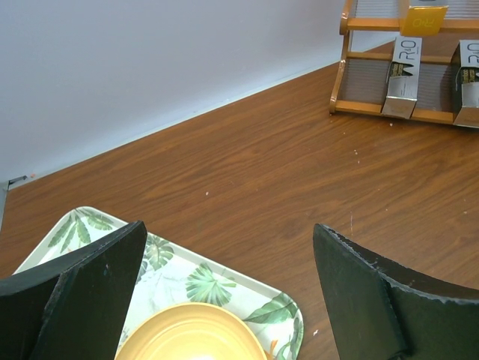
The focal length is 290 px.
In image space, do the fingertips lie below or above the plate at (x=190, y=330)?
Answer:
above
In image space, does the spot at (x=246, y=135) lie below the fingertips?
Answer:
no
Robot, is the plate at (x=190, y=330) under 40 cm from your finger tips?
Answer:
yes
